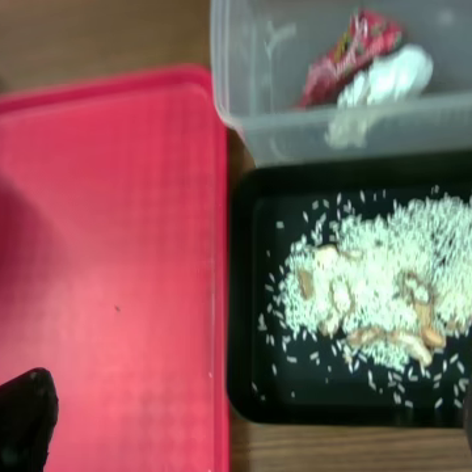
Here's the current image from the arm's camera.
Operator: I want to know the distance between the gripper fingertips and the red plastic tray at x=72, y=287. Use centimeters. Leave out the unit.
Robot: 32.8
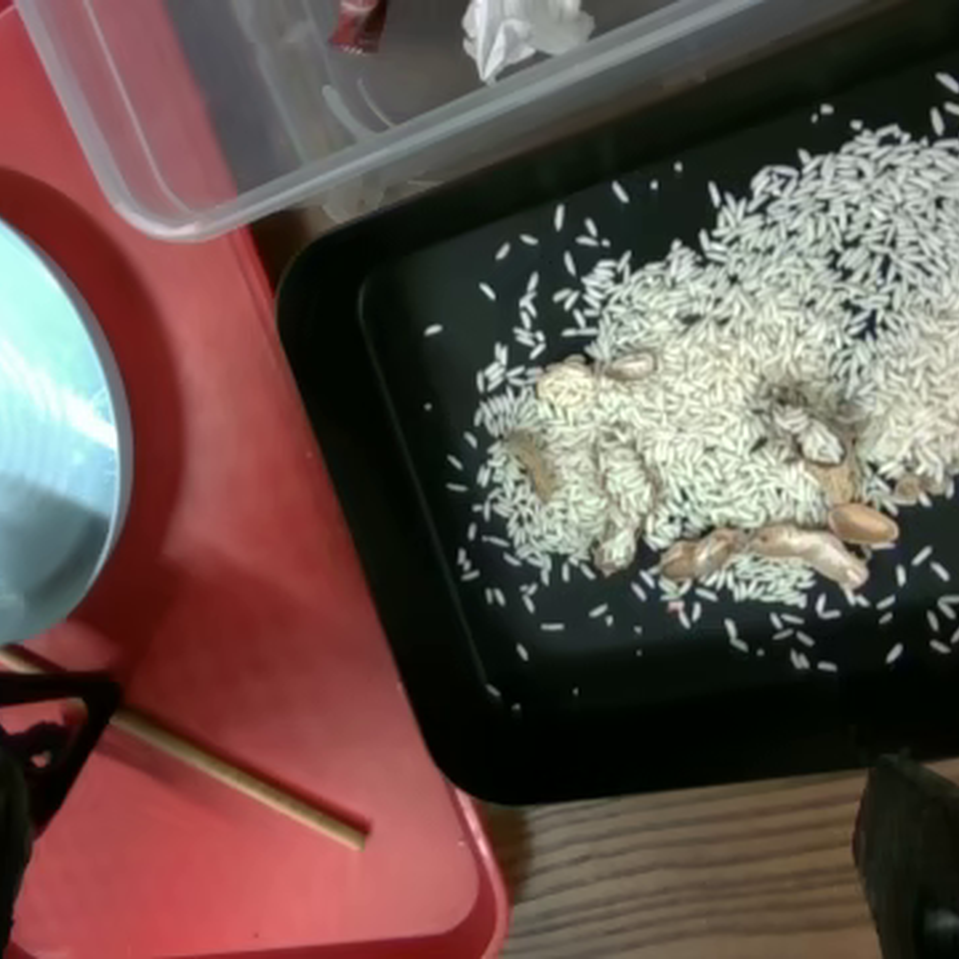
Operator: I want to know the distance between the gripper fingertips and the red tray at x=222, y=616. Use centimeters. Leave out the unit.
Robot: 25.8
